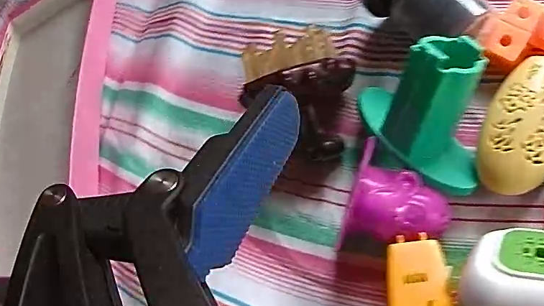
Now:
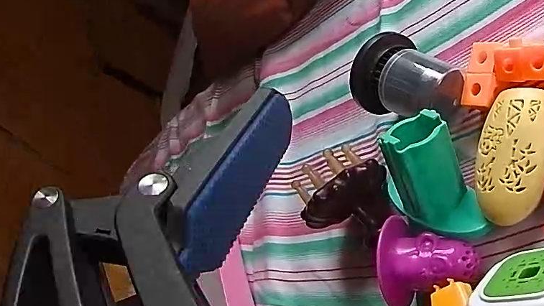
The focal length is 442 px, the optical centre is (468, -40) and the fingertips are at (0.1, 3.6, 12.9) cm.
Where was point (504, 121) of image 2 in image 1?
[538, 86]
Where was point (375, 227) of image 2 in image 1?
[322, 138]
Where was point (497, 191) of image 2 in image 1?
[514, 155]
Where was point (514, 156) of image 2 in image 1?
[542, 126]
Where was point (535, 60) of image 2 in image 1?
out of view
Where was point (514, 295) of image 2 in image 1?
[541, 274]
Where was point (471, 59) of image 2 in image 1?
[506, 9]
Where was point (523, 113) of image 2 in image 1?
out of view
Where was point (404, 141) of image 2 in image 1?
[451, 60]
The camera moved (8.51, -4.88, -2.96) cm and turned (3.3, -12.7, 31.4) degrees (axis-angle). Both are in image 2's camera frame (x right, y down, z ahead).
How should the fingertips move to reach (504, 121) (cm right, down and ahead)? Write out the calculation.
Match in image 1: (538, 86)
Lens distortion: small
With the camera's turn undone = (538, 86) rotated by (-3.3, 12.7, -31.4) degrees = (711, 35)
Parallax in x = 711 − 504 = 207 px
Pixels from centre = 711 − 468 = 243 px
Depth = (focal length × move right − pixels from centre × move ahead) / parallax = (442 × 8.51 − 243 × (-2.96)) / 207 = (3761.42 − (-719.28)) / 207 = 4480.7 / 207 = 21.6 cm
Right of the camera ≈ 1.8 cm
Down from the camera ≈ 8.2 cm
From the fingertips = (right, down, depth) − fingertips = (1.8, 8.2, 21.6) − (0.1, 3.6, 12.9) = (1.7, 4.6, 8.7) cm
Between the fingers? no
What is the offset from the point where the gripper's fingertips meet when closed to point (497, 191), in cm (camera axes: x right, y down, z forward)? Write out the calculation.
Match in image 1: (514, 155)
Lens distortion: large, but it has little effect on this depth
With the camera's turn undone = (514, 155) rotated by (-3.3, 12.7, -31.4) degrees = (730, 115)
Parallax in x = 730 − 497 = 233 px
Pixels from centre = 730 − 468 = 262 px
Depth = (focal length × move right − pixels from centre × move ahead) / parallax = (442 × 8.51 − 262 × (-2.96)) / 233 = (3761.42 − (-775.52)) / 233 = 4536.94 / 233 = 19.5 cm
Right of the camera ≈ 1.4 cm
Down from the camera ≈ 11.3 cm
From the fingertips = (right, down, depth) − fingertips = (1.4, 11.3, 19.5) − (0.1, 3.6, 12.9) = (1.3, 7.7, 6.6) cm
Between the fingers? no
